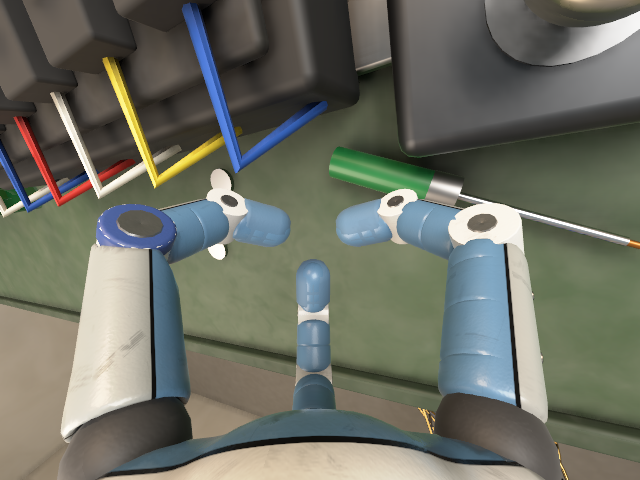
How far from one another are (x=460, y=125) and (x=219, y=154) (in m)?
0.237

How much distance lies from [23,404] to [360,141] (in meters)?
2.976

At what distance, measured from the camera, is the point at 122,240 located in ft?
0.209

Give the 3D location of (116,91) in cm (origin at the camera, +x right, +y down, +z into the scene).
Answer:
(-12.6, -9.2, 15.9)

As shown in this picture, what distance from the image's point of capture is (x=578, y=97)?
119 mm

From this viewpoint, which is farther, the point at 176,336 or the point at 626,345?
the point at 626,345

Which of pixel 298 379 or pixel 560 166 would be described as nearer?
pixel 298 379

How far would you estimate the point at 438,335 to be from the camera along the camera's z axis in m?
0.249

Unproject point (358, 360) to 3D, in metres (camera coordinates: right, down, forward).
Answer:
(0.045, 0.142, 0.303)

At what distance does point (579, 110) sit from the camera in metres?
0.121

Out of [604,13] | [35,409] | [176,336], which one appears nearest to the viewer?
[176,336]

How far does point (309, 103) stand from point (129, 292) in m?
0.151

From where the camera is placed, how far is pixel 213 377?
204.8cm

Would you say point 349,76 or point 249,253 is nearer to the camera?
point 349,76

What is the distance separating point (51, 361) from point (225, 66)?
2.908 meters

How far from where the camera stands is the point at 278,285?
0.314 m

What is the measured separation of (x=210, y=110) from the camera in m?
0.162

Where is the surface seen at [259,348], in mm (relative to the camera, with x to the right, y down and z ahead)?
(-88, 158, 374)

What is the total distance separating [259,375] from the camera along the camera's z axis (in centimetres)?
177.3

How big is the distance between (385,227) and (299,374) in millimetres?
82

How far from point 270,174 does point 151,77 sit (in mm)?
124

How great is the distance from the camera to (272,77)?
0.452ft

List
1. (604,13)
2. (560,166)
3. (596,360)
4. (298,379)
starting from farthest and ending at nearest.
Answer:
1. (596,360)
2. (560,166)
3. (298,379)
4. (604,13)
